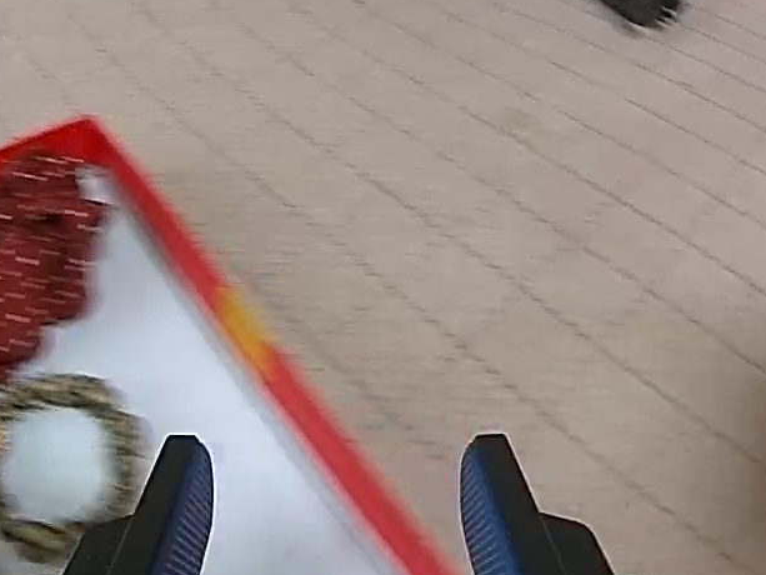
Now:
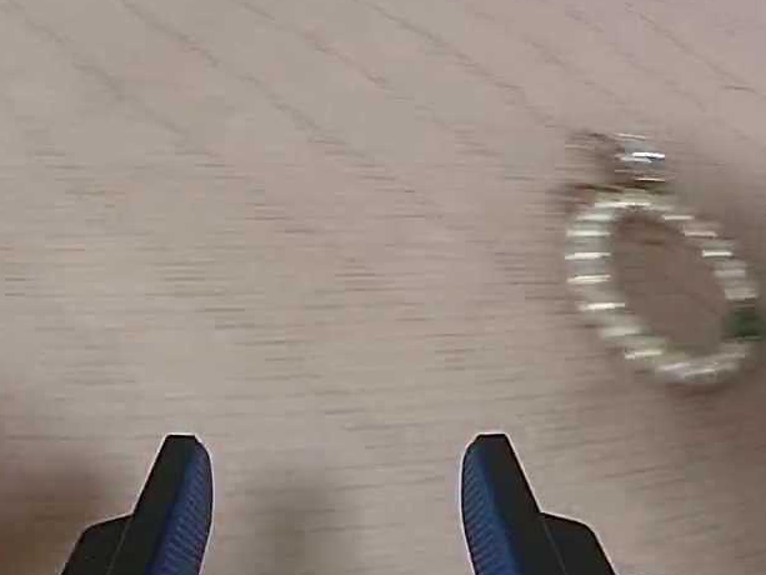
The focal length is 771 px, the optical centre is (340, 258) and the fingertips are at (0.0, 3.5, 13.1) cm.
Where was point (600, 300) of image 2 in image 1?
out of view
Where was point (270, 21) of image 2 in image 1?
[671, 175]
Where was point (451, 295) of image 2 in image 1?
out of view
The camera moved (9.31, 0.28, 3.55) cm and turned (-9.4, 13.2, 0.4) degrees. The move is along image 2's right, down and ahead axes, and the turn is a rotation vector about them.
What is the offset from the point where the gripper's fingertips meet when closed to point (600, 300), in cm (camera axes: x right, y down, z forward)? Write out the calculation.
Match in image 1: out of view, so can't triangulate
Estimated depth ≈ 21.8 cm
Right of the camera ≈ 7.7 cm
Down from the camera ≈ 1.2 cm
Offset = (right, down, depth) − fingertips = (7.7, 1.2, 21.8) − (0.0, 3.5, 13.1) = (7.7, -2.3, 8.7) cm
Between the fingers? no
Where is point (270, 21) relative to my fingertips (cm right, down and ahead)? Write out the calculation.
Match in image 1: (671, 175)
Lens distortion: too large to triangulate
Estimated depth ≈ 27.6 cm
Right of the camera ≈ -2.6 cm
Down from the camera ≈ -8.8 cm
Offset = (right, down, depth) − fingertips = (-2.6, -8.8, 27.6) − (0.0, 3.5, 13.1) = (-2.6, -12.3, 14.5) cm
Between the fingers? no
